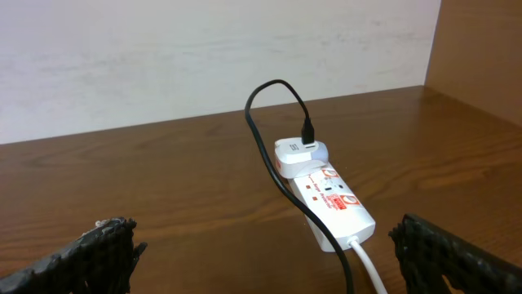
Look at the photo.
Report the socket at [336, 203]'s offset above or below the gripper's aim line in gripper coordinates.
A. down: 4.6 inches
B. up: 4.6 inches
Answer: A
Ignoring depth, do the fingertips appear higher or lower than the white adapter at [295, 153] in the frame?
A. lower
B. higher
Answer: A
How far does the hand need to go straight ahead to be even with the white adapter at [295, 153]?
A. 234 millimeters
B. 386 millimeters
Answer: A
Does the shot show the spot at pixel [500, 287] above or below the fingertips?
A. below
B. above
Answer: A
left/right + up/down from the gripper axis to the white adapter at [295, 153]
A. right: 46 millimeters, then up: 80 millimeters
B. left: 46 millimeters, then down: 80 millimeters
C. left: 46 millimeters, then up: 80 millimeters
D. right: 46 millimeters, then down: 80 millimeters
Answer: D
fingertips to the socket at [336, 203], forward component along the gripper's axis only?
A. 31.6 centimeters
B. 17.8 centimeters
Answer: B
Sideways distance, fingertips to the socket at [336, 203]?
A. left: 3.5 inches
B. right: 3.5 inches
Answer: B
